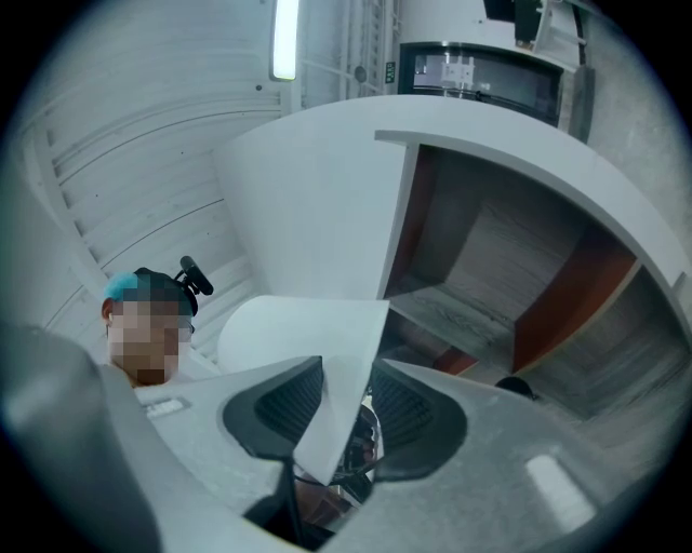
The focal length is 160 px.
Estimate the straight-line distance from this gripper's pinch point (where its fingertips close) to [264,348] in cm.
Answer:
7.2

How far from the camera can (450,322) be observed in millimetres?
249

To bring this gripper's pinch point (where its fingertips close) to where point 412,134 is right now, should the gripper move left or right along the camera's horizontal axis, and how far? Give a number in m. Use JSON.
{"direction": "right", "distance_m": 0.075}

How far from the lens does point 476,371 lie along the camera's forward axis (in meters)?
0.36

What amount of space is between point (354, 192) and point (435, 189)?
19.7 cm

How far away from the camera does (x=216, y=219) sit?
3.770 ft

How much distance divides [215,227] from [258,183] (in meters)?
0.92

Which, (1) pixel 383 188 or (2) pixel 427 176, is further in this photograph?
(1) pixel 383 188

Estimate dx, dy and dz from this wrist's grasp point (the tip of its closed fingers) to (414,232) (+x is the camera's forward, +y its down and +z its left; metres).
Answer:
(0.151, -0.126, -0.122)

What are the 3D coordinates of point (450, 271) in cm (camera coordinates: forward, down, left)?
(29.5, -0.9, -20.9)

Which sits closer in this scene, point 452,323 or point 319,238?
point 452,323

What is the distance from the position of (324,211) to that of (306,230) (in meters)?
0.14

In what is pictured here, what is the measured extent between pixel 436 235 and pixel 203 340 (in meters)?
2.33

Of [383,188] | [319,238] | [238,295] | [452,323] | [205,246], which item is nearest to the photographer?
[452,323]

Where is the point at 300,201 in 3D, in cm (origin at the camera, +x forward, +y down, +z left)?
(52.0, -25.7, 16.0)

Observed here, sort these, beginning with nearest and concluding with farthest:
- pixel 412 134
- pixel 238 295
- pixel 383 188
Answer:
pixel 412 134 → pixel 383 188 → pixel 238 295

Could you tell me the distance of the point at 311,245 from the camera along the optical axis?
0.61m

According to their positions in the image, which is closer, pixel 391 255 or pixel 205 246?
pixel 391 255

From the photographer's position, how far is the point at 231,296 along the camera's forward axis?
1.60m

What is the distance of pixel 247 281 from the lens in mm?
1687

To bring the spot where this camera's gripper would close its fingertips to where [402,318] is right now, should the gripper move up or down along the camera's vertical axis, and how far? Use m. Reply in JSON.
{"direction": "down", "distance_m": 0.075}

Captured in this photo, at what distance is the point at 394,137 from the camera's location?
0.466 feet

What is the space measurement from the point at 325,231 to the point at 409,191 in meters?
0.38

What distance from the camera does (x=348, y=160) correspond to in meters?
0.33

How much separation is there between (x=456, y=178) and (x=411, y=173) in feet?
0.43

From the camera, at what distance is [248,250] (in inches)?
48.46

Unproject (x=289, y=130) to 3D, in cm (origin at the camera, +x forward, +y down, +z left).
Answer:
(37.0, -43.1, 16.9)
